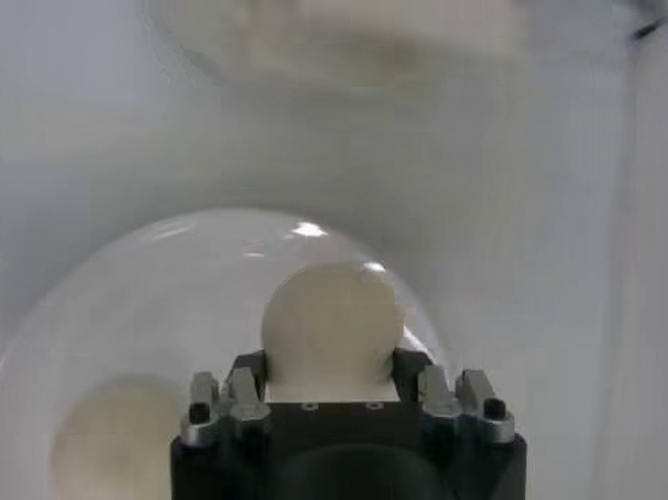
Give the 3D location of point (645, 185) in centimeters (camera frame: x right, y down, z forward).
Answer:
(28.9, -6.0, 43.0)

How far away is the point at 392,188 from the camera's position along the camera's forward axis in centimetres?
35.3

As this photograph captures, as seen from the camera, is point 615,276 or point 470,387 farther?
point 615,276

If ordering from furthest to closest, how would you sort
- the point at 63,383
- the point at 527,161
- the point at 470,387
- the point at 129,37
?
the point at 527,161 → the point at 129,37 → the point at 63,383 → the point at 470,387

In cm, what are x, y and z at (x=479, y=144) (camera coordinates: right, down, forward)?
(12.0, -8.7, 37.8)

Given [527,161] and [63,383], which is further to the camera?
[527,161]

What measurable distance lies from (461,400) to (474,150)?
25.6cm

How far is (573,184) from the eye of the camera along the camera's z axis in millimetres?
406

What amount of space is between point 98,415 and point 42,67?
0.228 metres

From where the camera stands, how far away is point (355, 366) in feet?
0.734

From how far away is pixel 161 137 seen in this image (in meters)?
0.301

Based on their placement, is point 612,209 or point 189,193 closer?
point 189,193

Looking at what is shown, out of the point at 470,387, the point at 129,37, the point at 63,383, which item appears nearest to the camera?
the point at 470,387

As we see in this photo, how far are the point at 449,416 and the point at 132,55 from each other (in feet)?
0.969

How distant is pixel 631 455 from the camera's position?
16.51 inches

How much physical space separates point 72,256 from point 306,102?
0.639ft

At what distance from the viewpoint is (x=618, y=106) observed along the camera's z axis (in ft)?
1.387

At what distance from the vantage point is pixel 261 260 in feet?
1.011

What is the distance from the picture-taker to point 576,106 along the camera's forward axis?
0.409 metres

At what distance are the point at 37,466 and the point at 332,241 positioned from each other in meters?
0.237

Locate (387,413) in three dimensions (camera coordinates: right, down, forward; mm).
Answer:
(19, 58, 158)

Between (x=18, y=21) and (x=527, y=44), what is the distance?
1.271ft

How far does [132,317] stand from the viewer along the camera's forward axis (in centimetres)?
28.5
